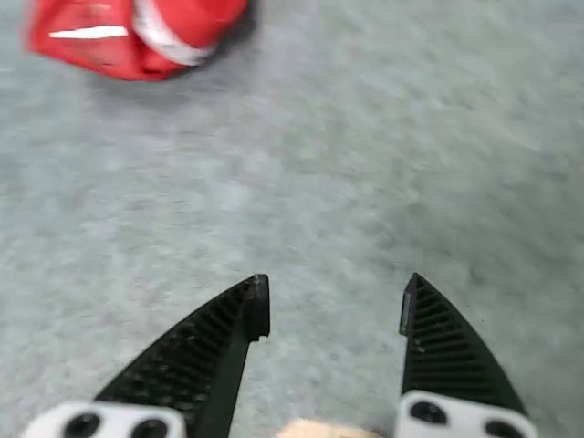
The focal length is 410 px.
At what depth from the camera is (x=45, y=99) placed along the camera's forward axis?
213mm

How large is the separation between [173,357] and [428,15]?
0.566 feet

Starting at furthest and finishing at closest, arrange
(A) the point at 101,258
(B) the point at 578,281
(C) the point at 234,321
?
1. (A) the point at 101,258
2. (B) the point at 578,281
3. (C) the point at 234,321

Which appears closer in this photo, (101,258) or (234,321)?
(234,321)

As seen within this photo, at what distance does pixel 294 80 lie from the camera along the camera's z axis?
0.19 metres

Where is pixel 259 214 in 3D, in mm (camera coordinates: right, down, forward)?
(-11, 0, 196)

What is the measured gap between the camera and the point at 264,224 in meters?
0.20

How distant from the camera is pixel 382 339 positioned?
19.0 cm

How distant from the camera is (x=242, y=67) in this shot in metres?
0.20

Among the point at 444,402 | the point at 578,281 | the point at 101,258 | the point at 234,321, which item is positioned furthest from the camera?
the point at 101,258

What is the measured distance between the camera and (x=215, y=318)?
108mm

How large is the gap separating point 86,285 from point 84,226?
0.097ft

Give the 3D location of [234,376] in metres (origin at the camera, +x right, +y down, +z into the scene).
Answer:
(-0.012, 0.040, 0.102)

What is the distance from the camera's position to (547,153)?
0.580ft

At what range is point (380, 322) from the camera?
0.19 m

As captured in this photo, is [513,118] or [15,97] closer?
[513,118]

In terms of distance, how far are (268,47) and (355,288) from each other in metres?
0.12

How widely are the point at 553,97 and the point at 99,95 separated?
208mm

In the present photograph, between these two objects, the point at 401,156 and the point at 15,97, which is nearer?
the point at 401,156

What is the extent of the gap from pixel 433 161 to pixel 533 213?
0.153 ft

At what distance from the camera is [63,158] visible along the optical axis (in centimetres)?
21.2

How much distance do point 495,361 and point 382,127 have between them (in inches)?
4.72

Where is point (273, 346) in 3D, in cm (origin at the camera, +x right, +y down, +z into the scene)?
(-0.4, 6.2, 19.8)
